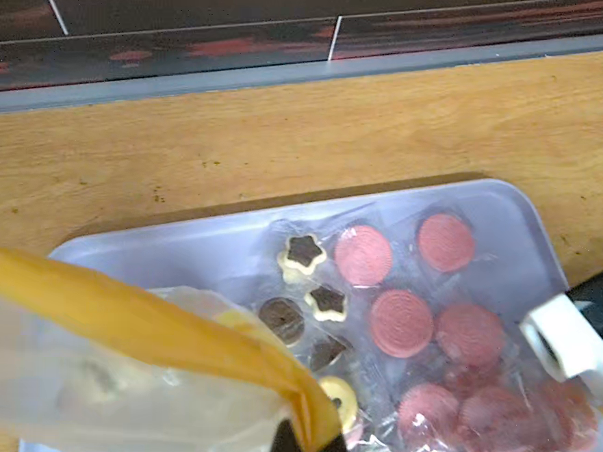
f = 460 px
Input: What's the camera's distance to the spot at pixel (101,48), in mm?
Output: 365 millimeters or so.
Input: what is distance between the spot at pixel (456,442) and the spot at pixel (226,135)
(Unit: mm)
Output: They're about 264 millimeters apart.
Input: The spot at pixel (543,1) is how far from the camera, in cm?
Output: I'd say 43.0 centimeters.
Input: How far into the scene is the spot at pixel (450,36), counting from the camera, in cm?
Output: Somewhere near 44.9 centimeters.
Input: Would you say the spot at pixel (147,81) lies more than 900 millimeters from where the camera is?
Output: no
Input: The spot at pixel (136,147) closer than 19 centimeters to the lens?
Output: no
